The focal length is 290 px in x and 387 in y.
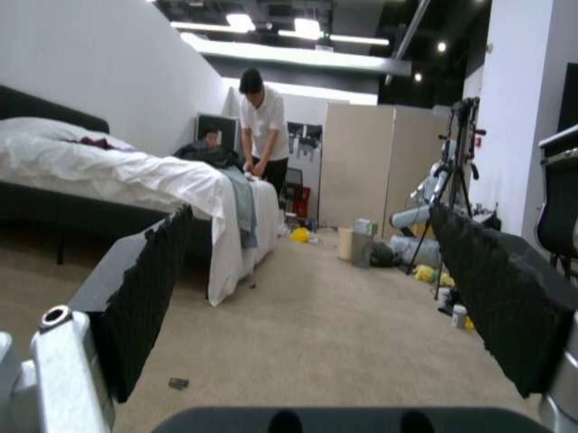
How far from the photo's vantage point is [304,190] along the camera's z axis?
577.3cm

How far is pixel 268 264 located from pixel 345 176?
3414 mm

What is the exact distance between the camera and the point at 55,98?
274.5cm

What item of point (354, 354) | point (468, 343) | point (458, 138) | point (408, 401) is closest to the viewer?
point (408, 401)

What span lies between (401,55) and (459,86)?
166.7 centimetres

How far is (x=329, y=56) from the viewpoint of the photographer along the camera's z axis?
774.1 cm

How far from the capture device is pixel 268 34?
318.76 inches

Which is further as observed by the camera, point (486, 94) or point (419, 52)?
point (419, 52)

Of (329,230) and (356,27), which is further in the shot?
(356,27)

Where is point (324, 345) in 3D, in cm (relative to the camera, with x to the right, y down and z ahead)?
(16.2, 44.6, 134.3)

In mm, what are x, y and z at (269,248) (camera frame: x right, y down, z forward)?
(-187, 225, 2745)

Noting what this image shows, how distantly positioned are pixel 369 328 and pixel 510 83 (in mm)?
3356

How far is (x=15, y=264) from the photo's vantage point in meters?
1.681

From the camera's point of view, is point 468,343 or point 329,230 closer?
point 468,343

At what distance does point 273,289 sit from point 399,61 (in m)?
7.248

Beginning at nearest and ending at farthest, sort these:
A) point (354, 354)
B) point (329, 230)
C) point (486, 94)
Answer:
point (354, 354), point (486, 94), point (329, 230)

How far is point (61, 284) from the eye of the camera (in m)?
1.512

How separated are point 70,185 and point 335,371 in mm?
1713

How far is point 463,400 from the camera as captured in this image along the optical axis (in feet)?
3.613

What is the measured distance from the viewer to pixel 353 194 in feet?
18.384

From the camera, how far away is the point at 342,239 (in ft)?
10.664

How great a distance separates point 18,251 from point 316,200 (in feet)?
14.883

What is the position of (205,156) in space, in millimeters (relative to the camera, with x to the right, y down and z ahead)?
(-585, -309, 2030)
